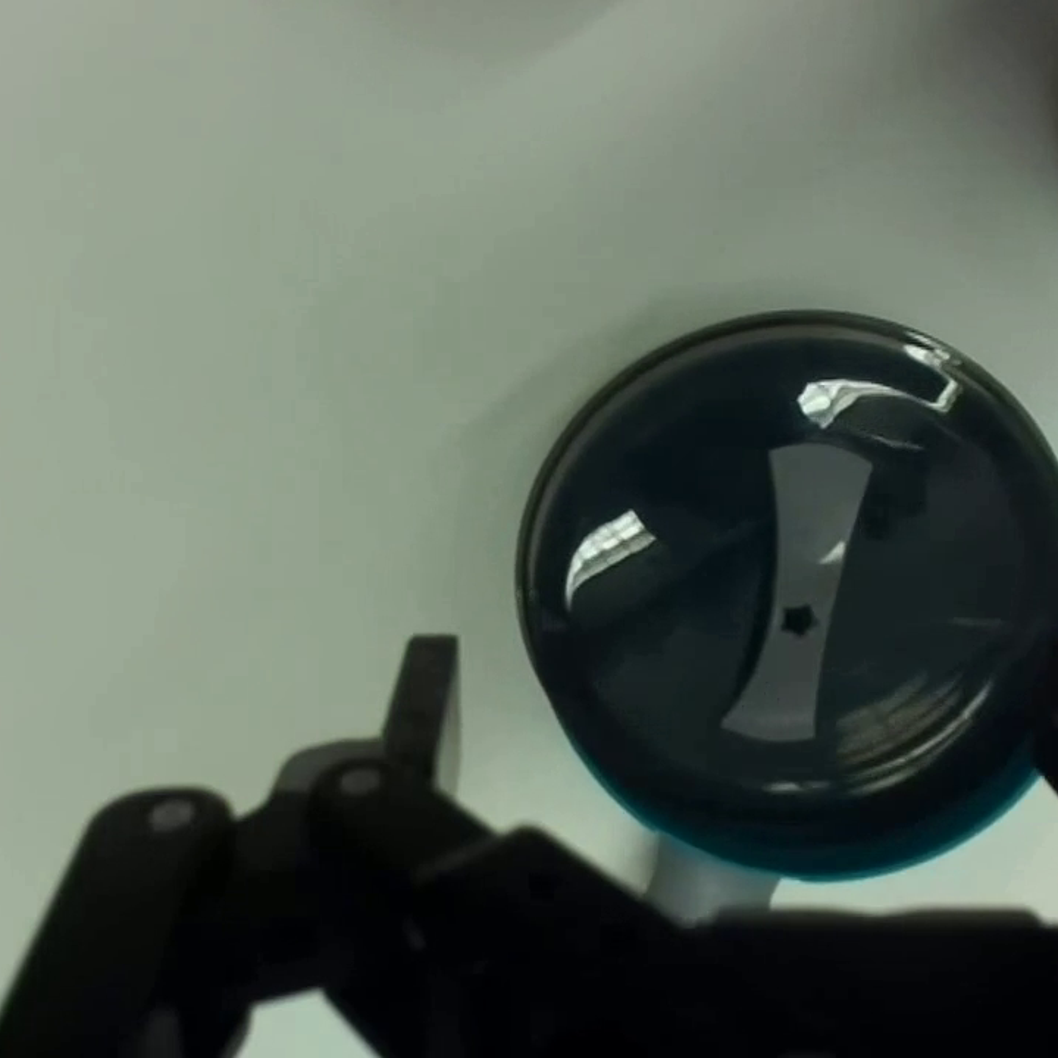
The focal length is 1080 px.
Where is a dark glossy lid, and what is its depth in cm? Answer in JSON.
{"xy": [801, 548], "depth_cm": 22.1}
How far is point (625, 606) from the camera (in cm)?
23.0
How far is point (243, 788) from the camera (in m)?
0.28
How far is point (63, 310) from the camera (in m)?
0.28
